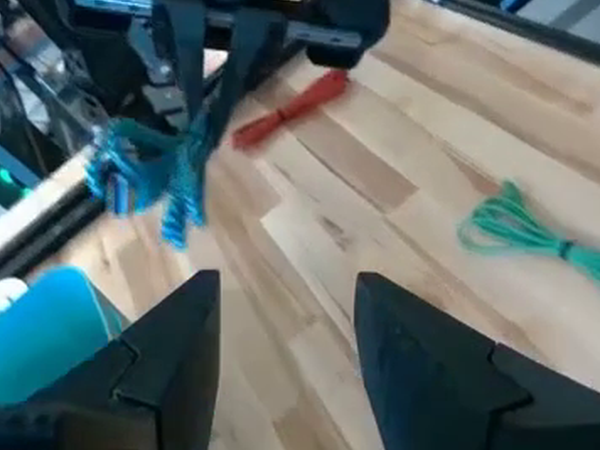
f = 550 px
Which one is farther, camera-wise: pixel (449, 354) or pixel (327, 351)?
pixel (327, 351)
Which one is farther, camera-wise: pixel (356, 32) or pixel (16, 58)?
pixel (16, 58)
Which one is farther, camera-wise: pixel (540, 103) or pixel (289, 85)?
pixel (289, 85)
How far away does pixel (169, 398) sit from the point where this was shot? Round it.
roughly 6 cm
